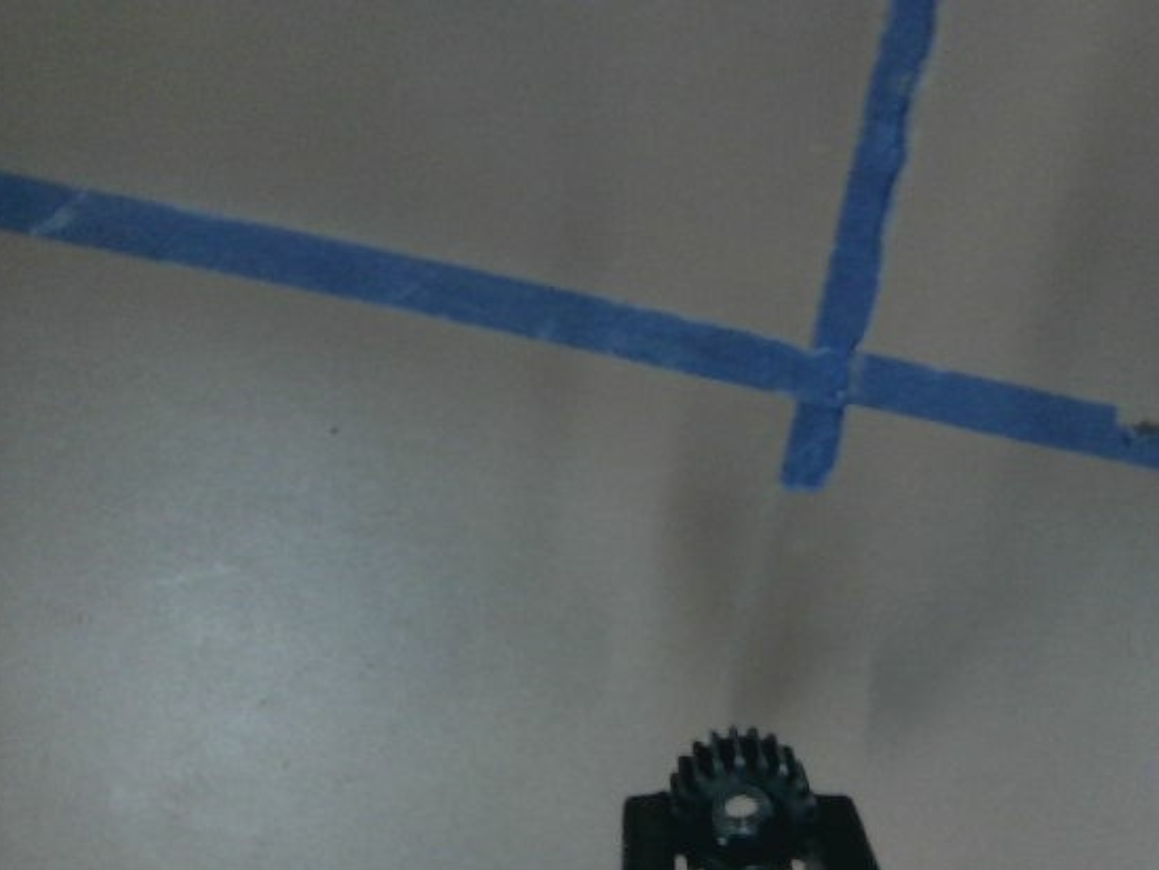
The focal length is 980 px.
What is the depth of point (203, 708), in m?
0.190
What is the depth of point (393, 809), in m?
0.194
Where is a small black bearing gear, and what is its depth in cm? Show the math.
Location: (730, 774)
Edge pixels: (676, 819), (813, 795)
Size in pixels = √((813 − 676)² + (819 − 795)²) = 139 px
True size ≈ 2.1 cm
Depth = focal length × true size ÷ size in pixels = 980 × 2.1 ÷ 139 = 14.8 cm
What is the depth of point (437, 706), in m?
0.191
